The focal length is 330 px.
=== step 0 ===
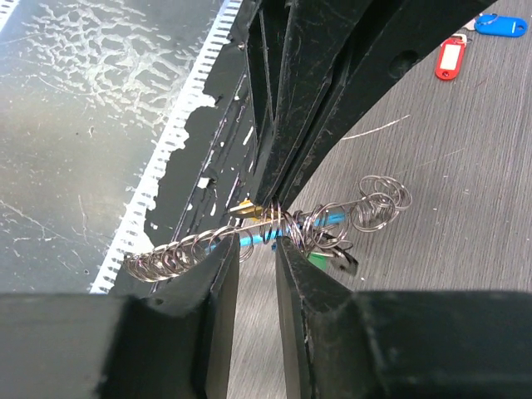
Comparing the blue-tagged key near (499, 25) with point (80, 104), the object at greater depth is point (80, 104).
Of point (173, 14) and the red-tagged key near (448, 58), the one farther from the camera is point (173, 14).
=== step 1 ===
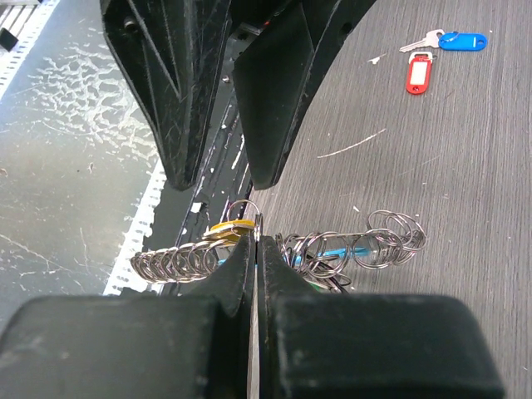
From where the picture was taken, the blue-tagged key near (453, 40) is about three hundred seventy millimetres away.
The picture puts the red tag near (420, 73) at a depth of three hundred sixty-three millimetres.
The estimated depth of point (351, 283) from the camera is three hundred seven millimetres.
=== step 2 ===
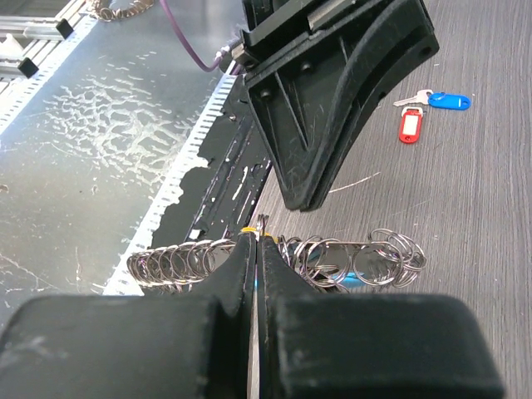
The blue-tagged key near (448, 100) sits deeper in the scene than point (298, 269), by two hundred sixty-seven millimetres.
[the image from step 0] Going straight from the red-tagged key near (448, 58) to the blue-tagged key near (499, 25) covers sixty-five millimetres.
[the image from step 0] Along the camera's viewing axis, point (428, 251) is two hundred ninety-seven millimetres out.
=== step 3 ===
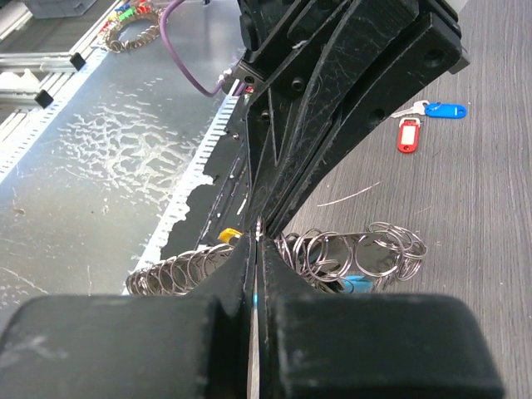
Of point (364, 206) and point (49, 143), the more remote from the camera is point (49, 143).
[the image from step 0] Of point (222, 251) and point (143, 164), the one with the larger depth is point (143, 164).
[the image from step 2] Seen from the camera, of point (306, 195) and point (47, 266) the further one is point (47, 266).
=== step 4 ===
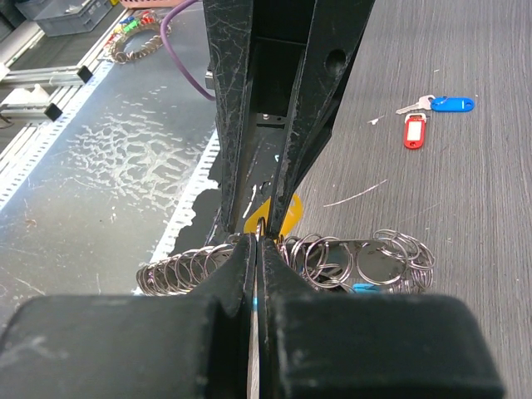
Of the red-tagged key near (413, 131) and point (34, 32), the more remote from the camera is point (34, 32).
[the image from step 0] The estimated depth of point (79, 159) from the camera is three hundred ninety-four millimetres.
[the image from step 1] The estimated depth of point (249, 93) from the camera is one hundred sixty-six millimetres.
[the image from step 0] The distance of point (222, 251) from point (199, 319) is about fifty-nine millimetres.
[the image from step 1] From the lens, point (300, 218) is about three hundred forty-two millimetres away.
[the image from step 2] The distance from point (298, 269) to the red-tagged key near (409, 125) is three hundred thirty-one millimetres.
